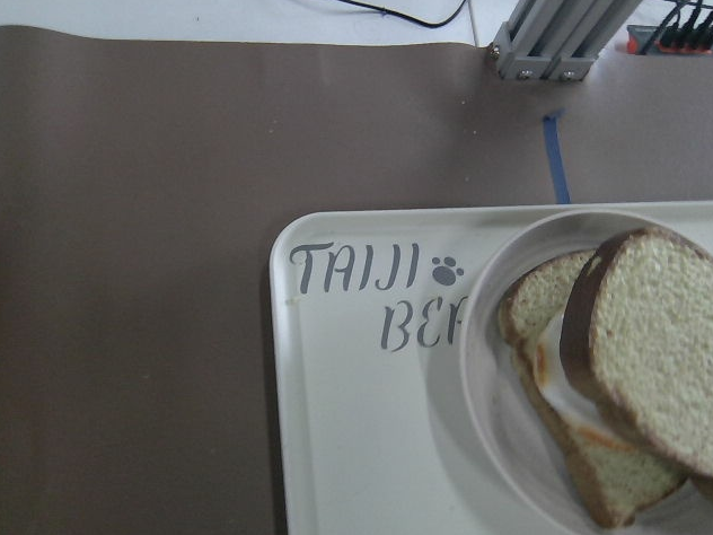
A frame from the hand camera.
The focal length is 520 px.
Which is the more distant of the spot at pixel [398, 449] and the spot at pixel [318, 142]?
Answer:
spot at pixel [318, 142]
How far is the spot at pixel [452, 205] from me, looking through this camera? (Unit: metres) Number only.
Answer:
0.344
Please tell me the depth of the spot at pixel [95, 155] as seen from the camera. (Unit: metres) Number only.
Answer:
0.321
